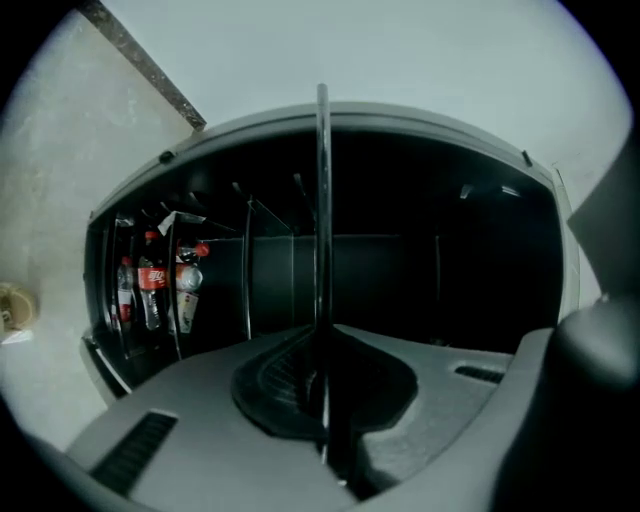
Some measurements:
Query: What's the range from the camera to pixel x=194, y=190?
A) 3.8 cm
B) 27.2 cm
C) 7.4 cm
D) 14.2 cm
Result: D
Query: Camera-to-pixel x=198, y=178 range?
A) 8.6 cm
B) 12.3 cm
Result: B
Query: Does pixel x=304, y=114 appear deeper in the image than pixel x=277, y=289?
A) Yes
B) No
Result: B
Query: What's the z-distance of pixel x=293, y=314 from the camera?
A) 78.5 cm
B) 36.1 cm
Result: B
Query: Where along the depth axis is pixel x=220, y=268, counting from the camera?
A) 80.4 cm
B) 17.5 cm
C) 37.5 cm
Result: C
